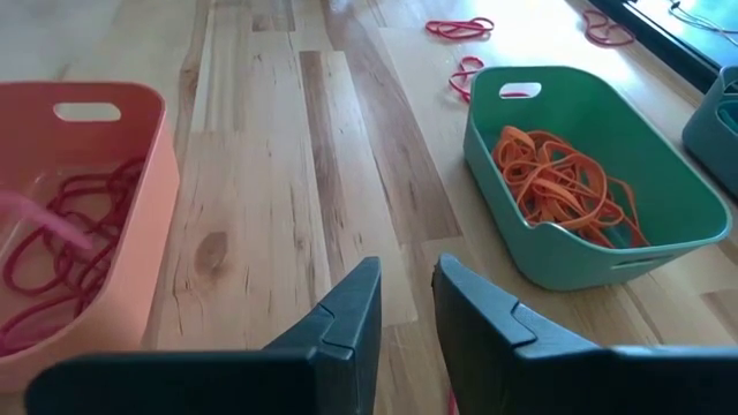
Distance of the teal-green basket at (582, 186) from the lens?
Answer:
23.8 cm
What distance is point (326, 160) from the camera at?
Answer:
27.1 cm
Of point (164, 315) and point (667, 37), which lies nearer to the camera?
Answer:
point (164, 315)
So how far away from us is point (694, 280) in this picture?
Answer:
23.7 cm
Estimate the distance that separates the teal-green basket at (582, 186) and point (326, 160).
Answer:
17.1 cm
